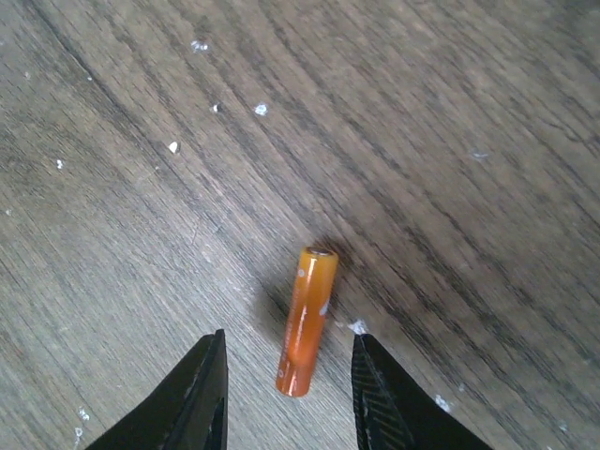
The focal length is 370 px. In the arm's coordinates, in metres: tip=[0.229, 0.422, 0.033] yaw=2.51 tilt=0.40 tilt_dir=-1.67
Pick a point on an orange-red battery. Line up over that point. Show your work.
Orange-red battery: at (317, 264)
Going straight down, the gripper lands at: (309, 346)
Gap right in the picture: about 0.002 m
Gap up in the picture: about 0.024 m
Picture right, in the arm's axes = (cos(yaw), sin(yaw)) = (cos(2.51), sin(2.51)) = (-0.807, 0.590)
Picture up, in the arm's axes = (-sin(yaw), cos(yaw)) = (-0.590, -0.807)
Move = gap right * picture right + gap up * picture up = 0.002 * (-0.807, 0.590) + 0.024 * (-0.590, -0.807) = (-0.016, -0.018) m
Target = tip + move = (0.229, 0.422) + (-0.016, -0.018) = (0.213, 0.404) m
Distance to move = sqrt((-0.016)^2 + (-0.018)^2) = 0.024 m
Lined up to begin with (within 0.02 m)? 0.024 >= 0.02, so no
